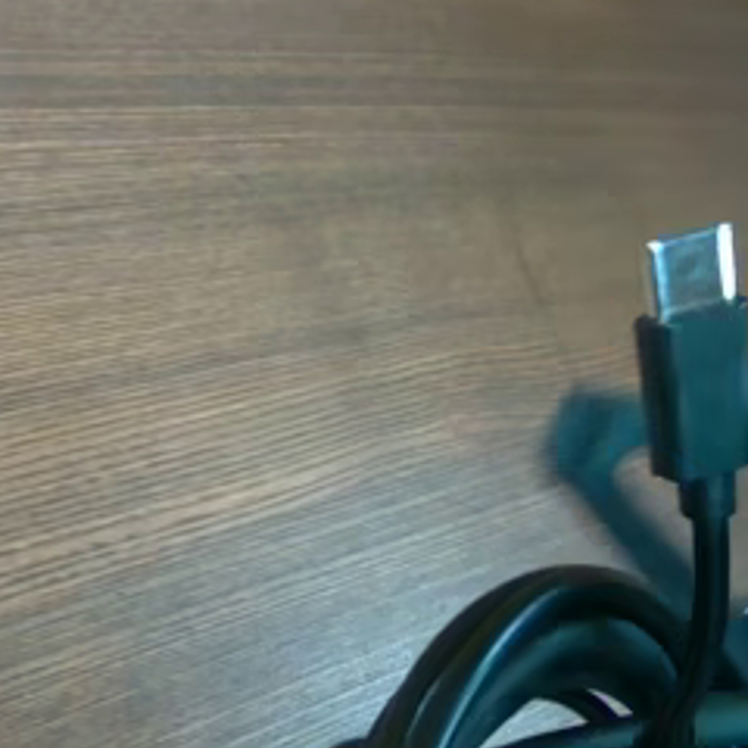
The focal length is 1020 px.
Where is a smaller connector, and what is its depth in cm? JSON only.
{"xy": [693, 335], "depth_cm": 11.5}
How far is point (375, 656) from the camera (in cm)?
31.3
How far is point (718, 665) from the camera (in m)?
0.132
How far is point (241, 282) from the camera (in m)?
0.341
